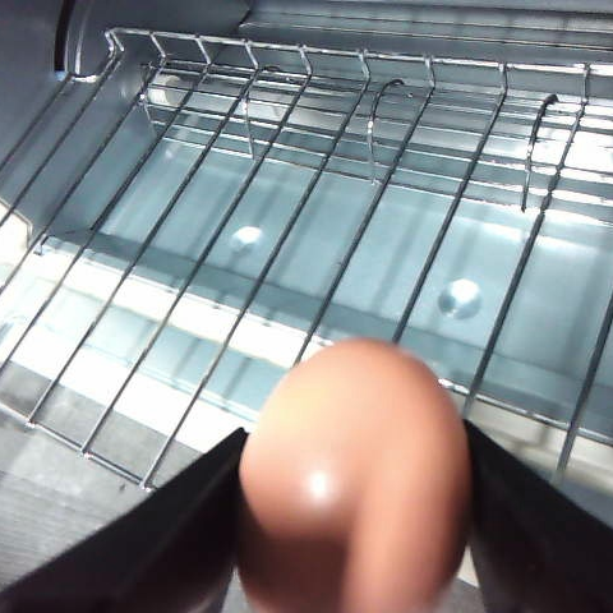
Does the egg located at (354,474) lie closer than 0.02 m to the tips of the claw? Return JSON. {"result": false}
